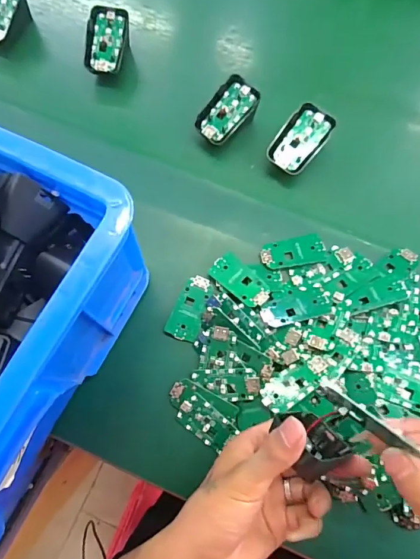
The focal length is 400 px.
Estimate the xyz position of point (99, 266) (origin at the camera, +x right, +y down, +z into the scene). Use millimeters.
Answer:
(-71, -7, 255)

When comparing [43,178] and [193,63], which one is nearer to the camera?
[43,178]

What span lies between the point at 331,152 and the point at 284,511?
65.5cm

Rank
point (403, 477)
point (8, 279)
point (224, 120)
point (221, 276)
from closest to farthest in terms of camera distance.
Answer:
point (403, 477), point (8, 279), point (221, 276), point (224, 120)

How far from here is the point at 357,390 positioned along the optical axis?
0.340 m

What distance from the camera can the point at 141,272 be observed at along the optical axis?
1.234 ft

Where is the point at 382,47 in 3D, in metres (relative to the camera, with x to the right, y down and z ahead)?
(0.266, -0.352, 0.652)

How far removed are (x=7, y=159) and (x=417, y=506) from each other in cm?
33.7

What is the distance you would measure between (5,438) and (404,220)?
2.531 ft

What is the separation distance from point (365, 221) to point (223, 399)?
58.8 cm

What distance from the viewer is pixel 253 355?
0.357 m

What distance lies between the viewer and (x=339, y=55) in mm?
669

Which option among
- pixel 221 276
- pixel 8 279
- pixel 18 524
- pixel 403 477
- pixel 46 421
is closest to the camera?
pixel 403 477

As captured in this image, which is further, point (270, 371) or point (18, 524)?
point (18, 524)

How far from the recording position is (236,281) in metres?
0.385

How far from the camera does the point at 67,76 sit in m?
0.559

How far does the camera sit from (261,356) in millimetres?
356

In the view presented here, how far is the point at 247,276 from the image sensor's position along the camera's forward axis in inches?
15.31

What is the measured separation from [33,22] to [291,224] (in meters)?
0.413

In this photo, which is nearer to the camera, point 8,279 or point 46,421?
point 8,279

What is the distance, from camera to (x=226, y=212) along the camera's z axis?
436mm

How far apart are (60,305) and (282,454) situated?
0.534 ft

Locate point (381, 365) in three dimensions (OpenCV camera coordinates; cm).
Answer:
(15.0, 7.7, 34.3)
